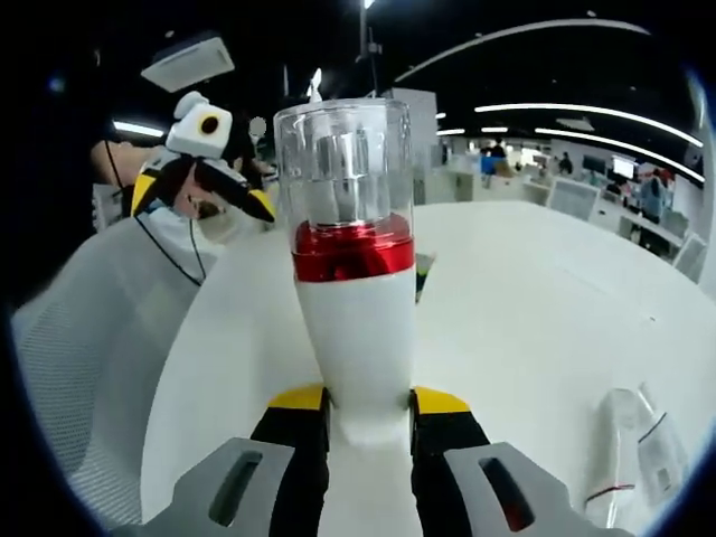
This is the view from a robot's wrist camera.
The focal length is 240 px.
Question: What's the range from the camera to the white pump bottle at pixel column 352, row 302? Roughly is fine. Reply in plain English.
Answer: Roughly 7 cm from the viewpoint.

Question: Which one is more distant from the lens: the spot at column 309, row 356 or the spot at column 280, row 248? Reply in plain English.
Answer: Farther: the spot at column 280, row 248

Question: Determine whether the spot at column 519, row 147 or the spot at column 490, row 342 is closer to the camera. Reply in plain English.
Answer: The spot at column 490, row 342 is closer to the camera.

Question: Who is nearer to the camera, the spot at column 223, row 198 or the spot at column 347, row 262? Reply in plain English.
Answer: Should be the spot at column 347, row 262.

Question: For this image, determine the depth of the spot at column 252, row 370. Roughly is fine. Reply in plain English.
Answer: Somewhere near 18 cm.

